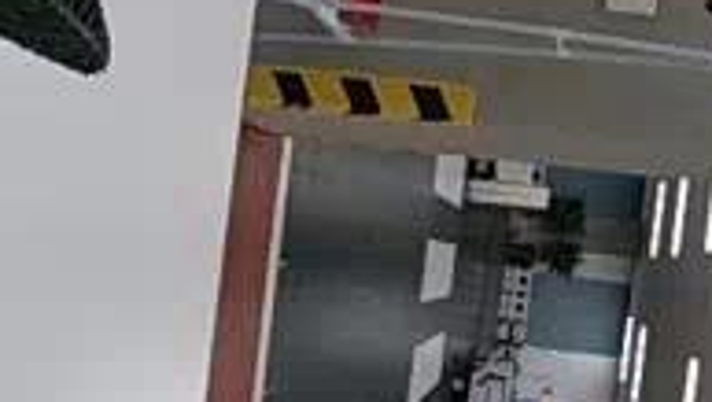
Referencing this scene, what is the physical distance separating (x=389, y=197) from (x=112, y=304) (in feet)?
15.938

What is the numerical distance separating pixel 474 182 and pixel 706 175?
663.1 centimetres

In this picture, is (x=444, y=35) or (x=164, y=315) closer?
(x=164, y=315)

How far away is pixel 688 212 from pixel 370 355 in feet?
16.689

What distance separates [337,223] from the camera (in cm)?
425.6

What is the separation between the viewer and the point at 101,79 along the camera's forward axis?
0.442 metres

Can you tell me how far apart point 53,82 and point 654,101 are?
70.64 inches

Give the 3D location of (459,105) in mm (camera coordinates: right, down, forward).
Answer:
(273, -246, 2088)

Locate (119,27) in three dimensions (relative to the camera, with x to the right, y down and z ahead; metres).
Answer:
(-0.127, -0.093, 0.455)

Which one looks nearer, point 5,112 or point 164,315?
point 5,112

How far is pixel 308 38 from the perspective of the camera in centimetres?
213.5

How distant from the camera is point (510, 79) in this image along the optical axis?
6.718 feet

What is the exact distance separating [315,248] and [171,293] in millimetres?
3403

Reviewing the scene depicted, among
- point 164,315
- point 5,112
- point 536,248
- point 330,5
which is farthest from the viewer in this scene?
point 536,248

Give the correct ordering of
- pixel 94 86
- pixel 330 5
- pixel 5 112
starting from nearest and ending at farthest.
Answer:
pixel 5 112 → pixel 94 86 → pixel 330 5

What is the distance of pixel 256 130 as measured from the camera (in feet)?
9.749

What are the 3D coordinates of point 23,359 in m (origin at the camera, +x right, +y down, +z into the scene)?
(-0.161, 0.078, 0.398)

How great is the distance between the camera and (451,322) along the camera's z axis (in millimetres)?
8716

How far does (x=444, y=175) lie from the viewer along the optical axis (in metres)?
7.445

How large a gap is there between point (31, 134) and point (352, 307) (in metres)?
4.360

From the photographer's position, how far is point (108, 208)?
45.7 cm

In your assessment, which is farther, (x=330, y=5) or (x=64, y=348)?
(x=330, y=5)

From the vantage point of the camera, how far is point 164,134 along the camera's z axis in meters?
0.508
